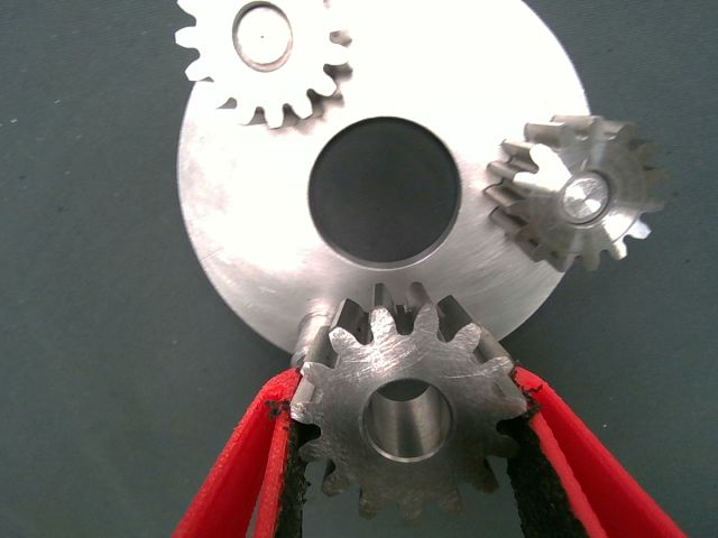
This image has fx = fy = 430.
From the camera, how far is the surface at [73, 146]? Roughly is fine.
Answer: Approximately 0.14m.
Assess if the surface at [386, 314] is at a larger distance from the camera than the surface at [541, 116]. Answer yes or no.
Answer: No.
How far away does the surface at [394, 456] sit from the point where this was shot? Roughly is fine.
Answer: Approximately 0.08m.
